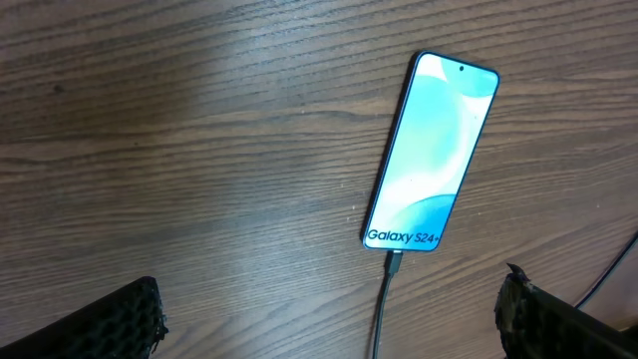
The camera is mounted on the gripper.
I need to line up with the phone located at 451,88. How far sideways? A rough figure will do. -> Roughly 10 cm right.
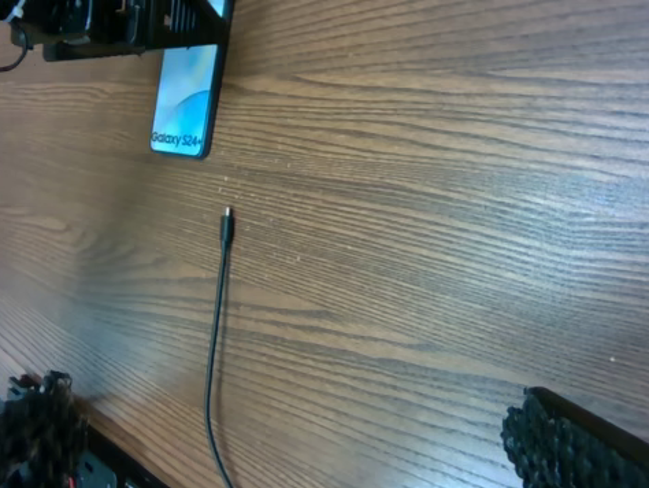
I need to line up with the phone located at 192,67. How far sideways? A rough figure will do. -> Roughly 10 cm left.
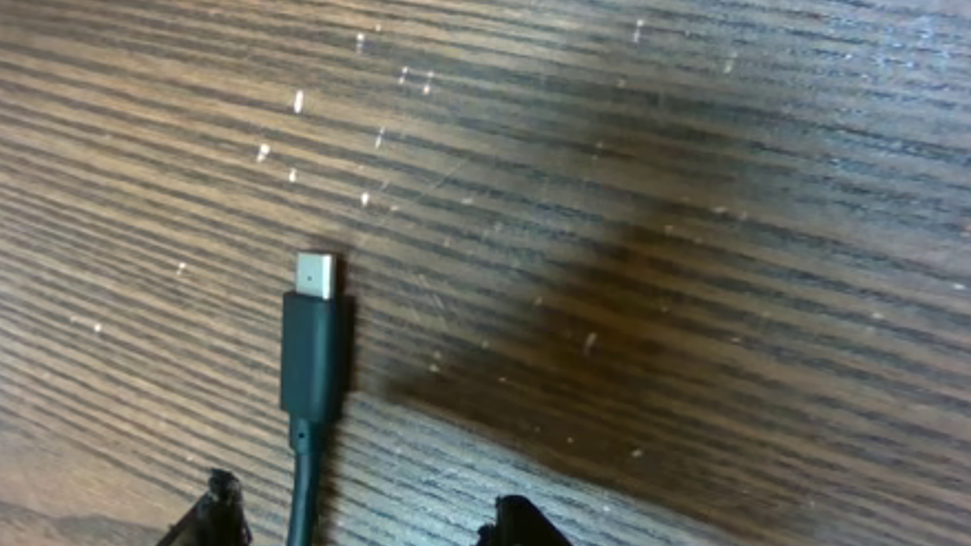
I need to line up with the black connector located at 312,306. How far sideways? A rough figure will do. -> Roughly 1 cm left.
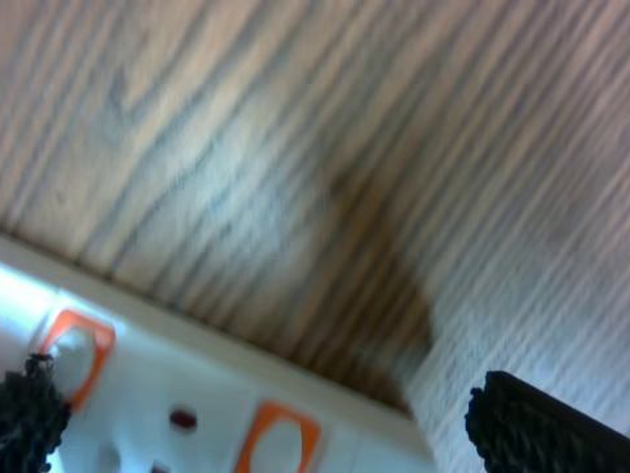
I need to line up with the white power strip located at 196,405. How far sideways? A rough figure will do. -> Roughly 2 cm left.
